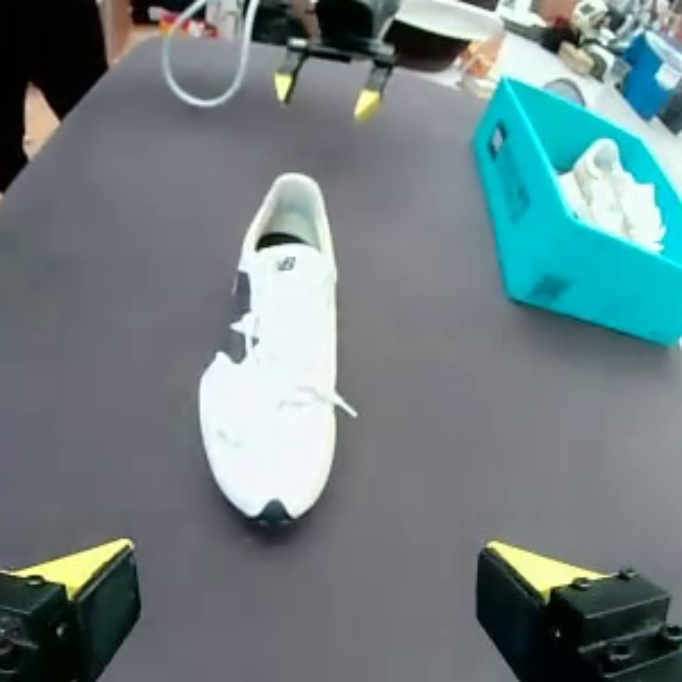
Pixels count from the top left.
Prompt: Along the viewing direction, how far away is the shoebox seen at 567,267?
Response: 18.5 in

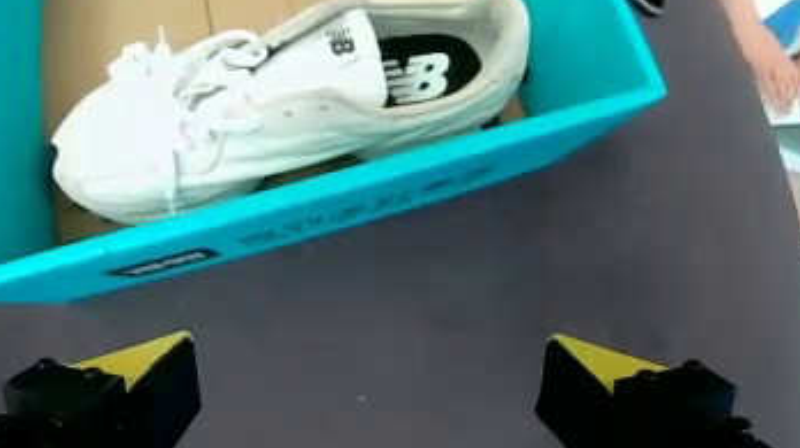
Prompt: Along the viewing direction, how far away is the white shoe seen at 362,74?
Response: 8.8 in

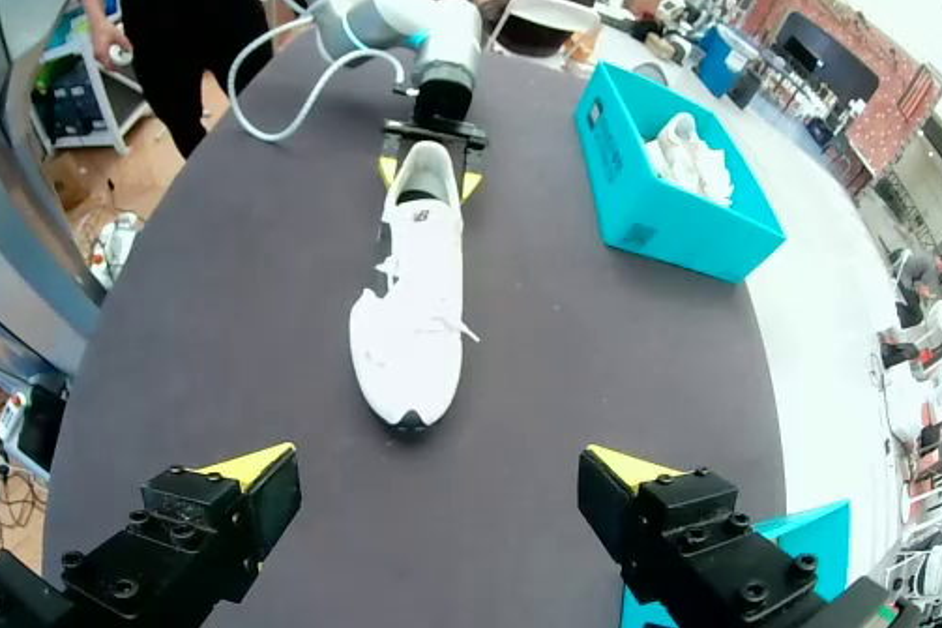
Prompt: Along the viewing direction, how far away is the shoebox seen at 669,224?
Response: 18.6 in

